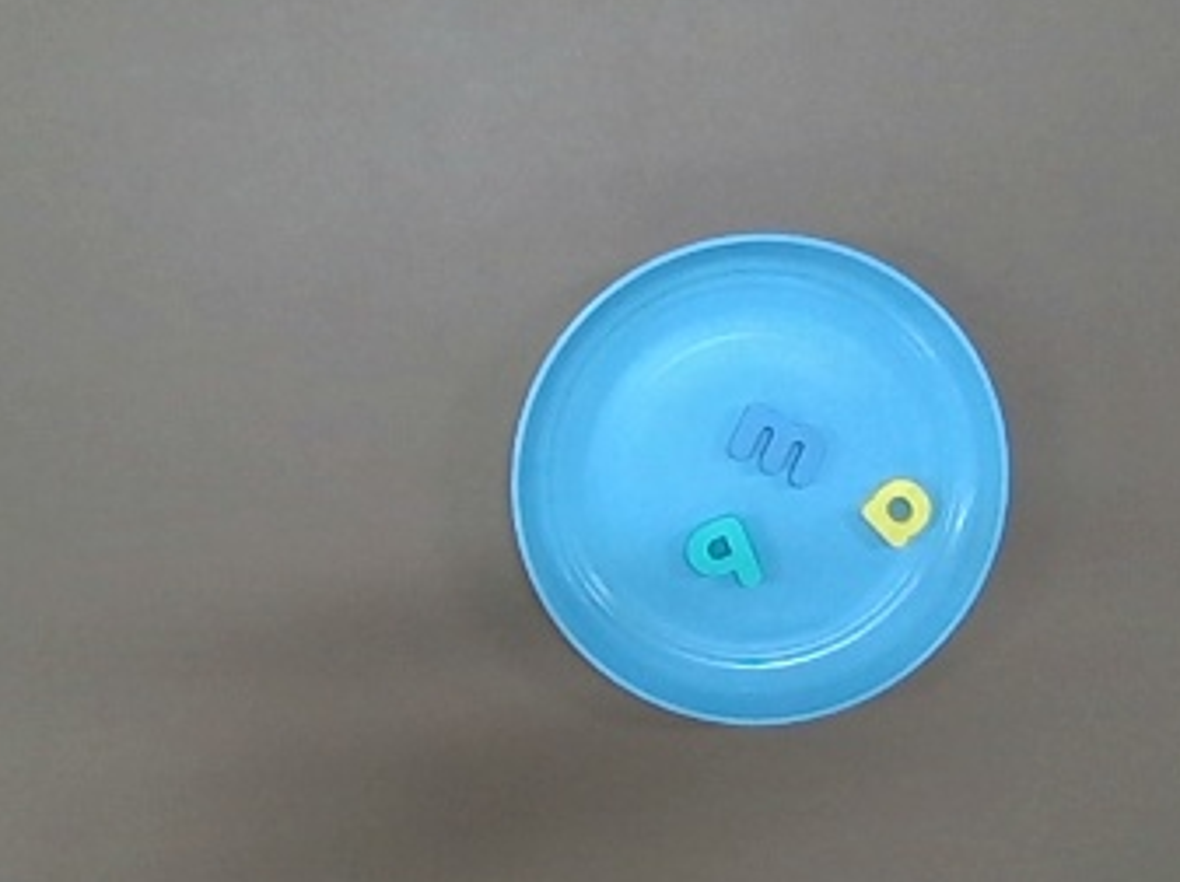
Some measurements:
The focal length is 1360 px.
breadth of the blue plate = 7.7 in
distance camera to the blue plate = 21.8 in
